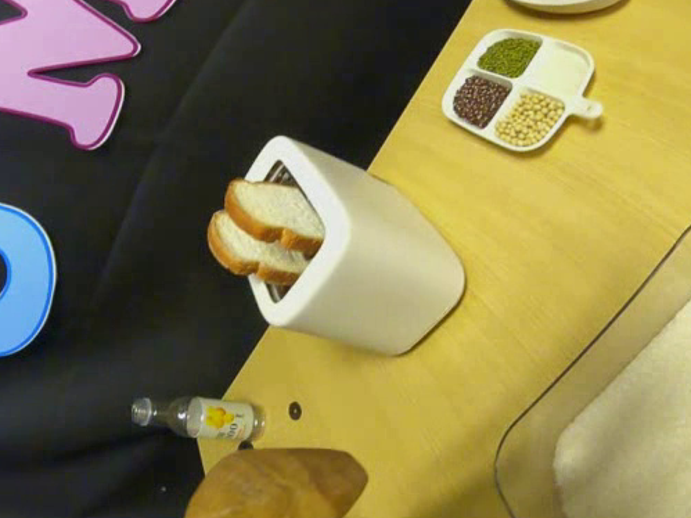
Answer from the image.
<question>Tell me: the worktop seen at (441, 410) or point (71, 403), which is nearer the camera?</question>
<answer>The worktop seen at (441, 410).</answer>
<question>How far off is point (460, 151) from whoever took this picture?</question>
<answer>About 19.3 inches.</answer>
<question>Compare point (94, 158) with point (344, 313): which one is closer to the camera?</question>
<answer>Point (344, 313).</answer>
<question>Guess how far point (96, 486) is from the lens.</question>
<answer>About 28.0 inches.</answer>
